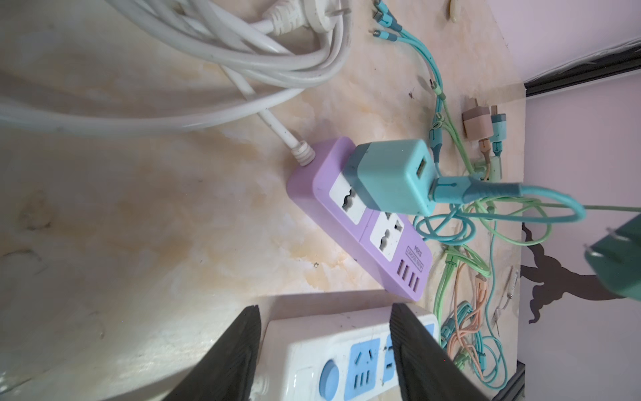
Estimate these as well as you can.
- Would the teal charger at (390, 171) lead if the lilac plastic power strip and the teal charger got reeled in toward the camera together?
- Yes.
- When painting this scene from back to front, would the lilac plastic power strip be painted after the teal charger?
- No.
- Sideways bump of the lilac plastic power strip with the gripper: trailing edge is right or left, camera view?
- Left.
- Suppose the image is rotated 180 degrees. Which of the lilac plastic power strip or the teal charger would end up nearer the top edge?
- The lilac plastic power strip.
